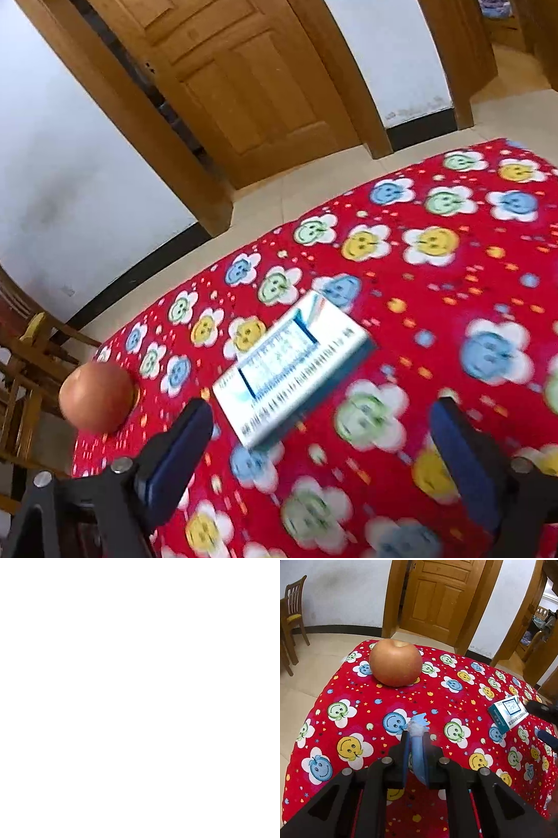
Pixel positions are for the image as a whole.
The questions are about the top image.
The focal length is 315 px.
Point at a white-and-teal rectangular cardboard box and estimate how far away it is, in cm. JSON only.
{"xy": [291, 368], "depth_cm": 16.5}
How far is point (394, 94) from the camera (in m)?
1.049
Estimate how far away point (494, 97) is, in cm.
124.7
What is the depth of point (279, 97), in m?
1.221
